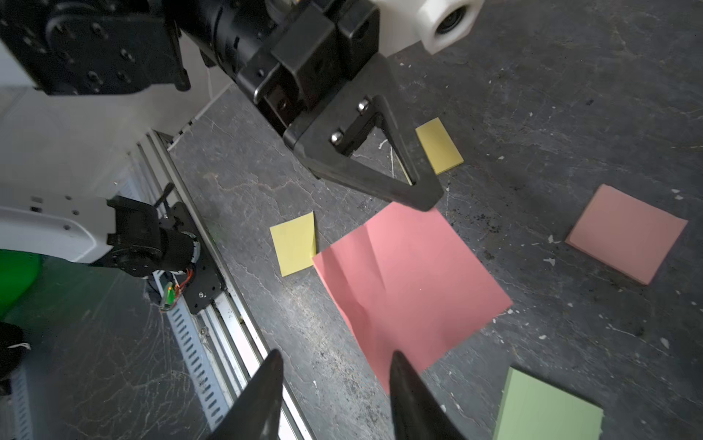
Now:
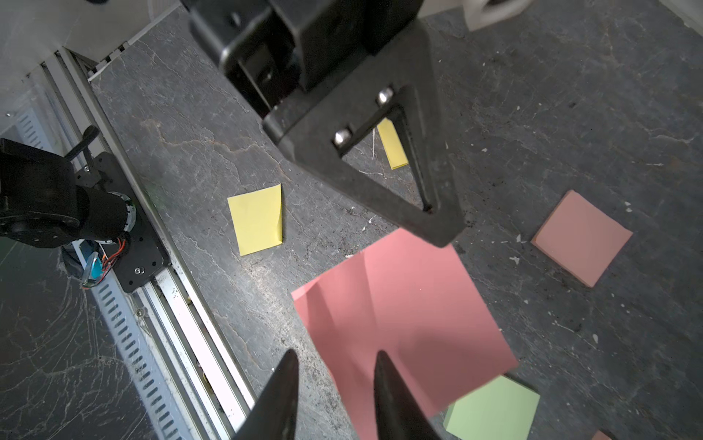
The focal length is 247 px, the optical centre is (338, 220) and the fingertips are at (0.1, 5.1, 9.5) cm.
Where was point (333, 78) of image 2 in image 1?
[326, 99]
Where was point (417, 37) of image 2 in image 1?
[379, 63]
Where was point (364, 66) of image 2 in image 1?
[345, 88]
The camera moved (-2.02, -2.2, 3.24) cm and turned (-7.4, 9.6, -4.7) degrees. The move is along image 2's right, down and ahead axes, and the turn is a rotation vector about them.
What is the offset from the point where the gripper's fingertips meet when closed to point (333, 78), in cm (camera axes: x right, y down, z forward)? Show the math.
Match in image 1: (326, 99)
Lens distortion: small
Without the rotation = (326, 99) rotated by (7.4, -9.6, 4.7) degrees = (294, 51)
Parallax in x = 294 − 333 = -39 px
Pixels from centre = 294 − 338 = -44 px
Depth = (focal length × move right − pixels from centre × move ahead) / parallax = (247 × (-2.02) − (-44) × 3.24) / (-39) = (-498.94 − (-142.56)) / (-39) = -356.38 / (-39) = 9.1 cm
Right of the camera ≈ -0.2 cm
Down from the camera ≈ -4.9 cm
Offset = (right, down, depth) − fingertips = (-0.2, -4.9, 9.1) − (0.1, 5.1, 9.5) = (-0.3, -10.0, -0.4) cm
Between the fingers? no
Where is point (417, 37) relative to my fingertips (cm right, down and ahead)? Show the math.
Match in image 1: (379, 63)
Lens distortion: small
Without the rotation = (379, 63) rotated by (7.4, -9.6, 4.7) degrees = (354, 20)
Parallax in x = 354 − 417 = -63 px
Pixels from centre = 354 − 338 = 16 px
Depth = (focal length × move right − pixels from centre × move ahead) / parallax = (247 × (-2.02) − 16 × 3.24) / (-63) = (-498.94 − 51.84) / (-63) = -550.78 / (-63) = 8.7 cm
Right of the camera ≈ 2.8 cm
Down from the camera ≈ -6.1 cm
Offset = (right, down, depth) − fingertips = (2.8, -6.1, 8.7) − (0.1, 5.1, 9.5) = (2.7, -11.2, -0.8) cm
Between the fingers? no
